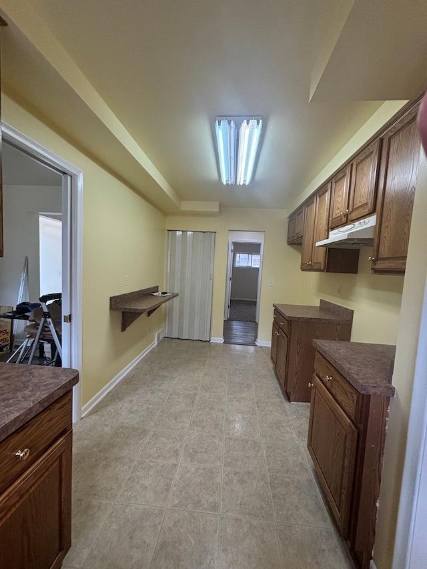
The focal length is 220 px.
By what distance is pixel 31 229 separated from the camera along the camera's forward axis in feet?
10.9

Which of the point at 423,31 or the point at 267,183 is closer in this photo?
the point at 423,31

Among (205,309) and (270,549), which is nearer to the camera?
(270,549)

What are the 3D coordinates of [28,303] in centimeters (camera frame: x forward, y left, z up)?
(305, 251, -25)

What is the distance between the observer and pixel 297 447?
179 cm

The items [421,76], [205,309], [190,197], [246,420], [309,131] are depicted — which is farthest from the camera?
[205,309]

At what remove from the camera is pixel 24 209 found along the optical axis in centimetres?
330

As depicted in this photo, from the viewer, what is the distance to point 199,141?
197 cm

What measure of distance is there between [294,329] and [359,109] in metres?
1.83

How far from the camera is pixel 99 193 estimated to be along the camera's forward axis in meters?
2.11

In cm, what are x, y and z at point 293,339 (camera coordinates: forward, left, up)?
(235, -83, -57)

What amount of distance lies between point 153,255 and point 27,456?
3.03 m

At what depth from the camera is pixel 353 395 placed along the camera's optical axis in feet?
3.52

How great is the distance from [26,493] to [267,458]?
1496mm

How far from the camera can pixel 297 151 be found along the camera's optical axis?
2.04 metres

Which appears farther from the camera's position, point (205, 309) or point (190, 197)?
point (205, 309)

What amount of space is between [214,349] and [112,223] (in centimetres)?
256

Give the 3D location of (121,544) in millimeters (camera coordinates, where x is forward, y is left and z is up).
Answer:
(1110, 456, -1285)

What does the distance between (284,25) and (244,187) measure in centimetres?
199

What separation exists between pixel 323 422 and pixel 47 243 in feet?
14.2

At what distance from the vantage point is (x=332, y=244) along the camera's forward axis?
1981 millimetres

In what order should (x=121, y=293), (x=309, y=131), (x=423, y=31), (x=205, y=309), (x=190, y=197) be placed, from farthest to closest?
(x=205, y=309)
(x=190, y=197)
(x=121, y=293)
(x=309, y=131)
(x=423, y=31)

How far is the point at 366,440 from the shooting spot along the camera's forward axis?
1.01 metres
